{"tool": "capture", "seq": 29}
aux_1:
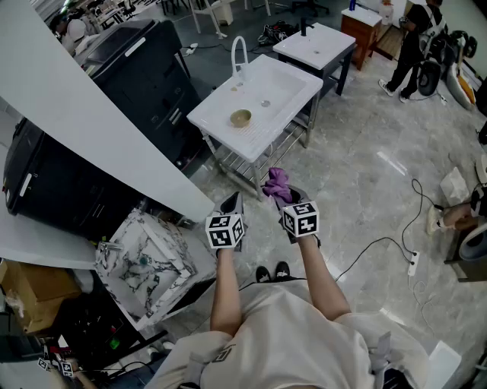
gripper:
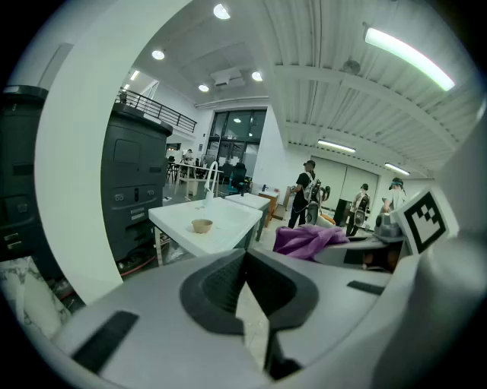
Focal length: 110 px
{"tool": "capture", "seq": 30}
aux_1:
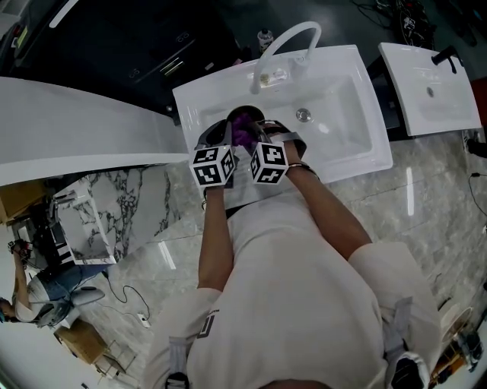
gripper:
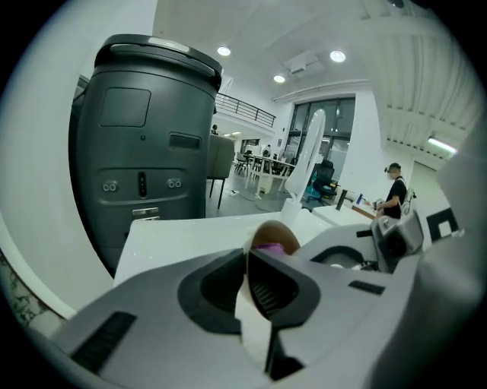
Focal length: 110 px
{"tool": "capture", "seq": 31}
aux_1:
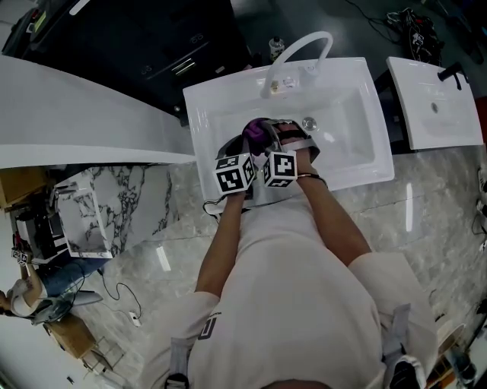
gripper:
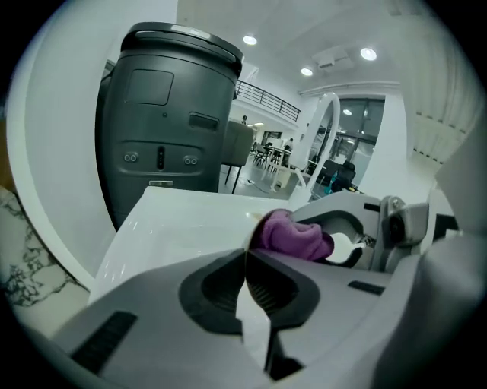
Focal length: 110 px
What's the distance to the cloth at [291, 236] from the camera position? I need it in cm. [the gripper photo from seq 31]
about 9 cm
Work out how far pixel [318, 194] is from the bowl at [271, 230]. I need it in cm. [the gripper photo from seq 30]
about 309 cm
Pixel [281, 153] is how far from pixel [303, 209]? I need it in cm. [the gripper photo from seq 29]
about 276 cm
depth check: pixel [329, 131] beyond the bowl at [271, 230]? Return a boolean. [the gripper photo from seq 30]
true
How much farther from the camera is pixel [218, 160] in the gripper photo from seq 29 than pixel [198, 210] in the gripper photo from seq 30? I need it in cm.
493 cm
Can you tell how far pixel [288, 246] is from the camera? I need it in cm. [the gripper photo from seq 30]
about 14 cm
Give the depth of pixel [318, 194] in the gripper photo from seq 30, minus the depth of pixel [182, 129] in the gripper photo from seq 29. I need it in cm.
-225 cm
